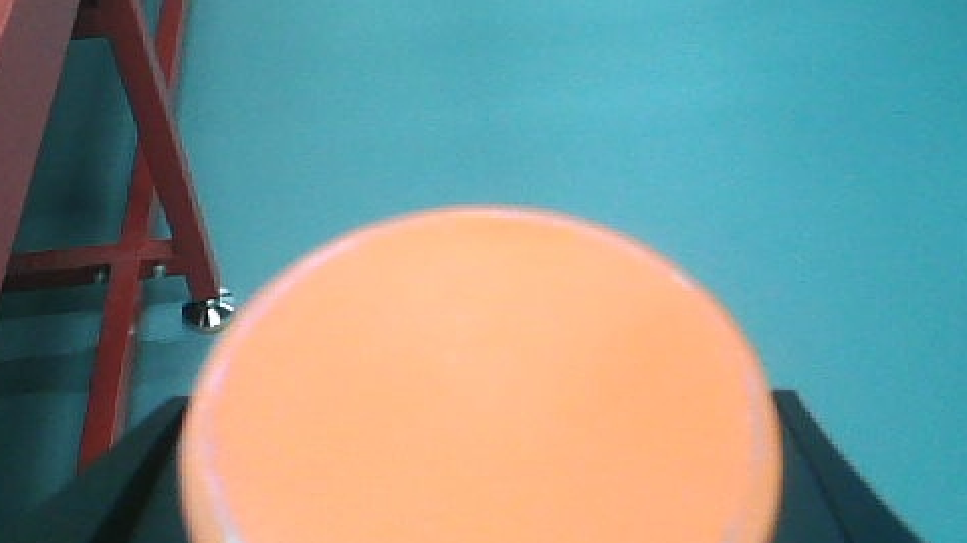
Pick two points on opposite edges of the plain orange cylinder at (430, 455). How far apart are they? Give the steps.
Physical size ≈ 4.9 cm
Opposite edges: (178, 455), (782, 455)
Size in pixels = 782 - 178 = 604 px
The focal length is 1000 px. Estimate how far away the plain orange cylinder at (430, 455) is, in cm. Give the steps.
Distance = focal length * physical size / size in pixels = 1000 * 4.9 / 604 = 8.1 cm
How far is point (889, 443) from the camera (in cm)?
127.5
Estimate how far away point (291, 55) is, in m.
1.973
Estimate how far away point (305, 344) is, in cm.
9.0
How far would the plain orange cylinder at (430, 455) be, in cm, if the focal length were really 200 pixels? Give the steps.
Distance = focal length * physical size / size in pixels = 200 * 4.9 / 604 = 1.6 cm
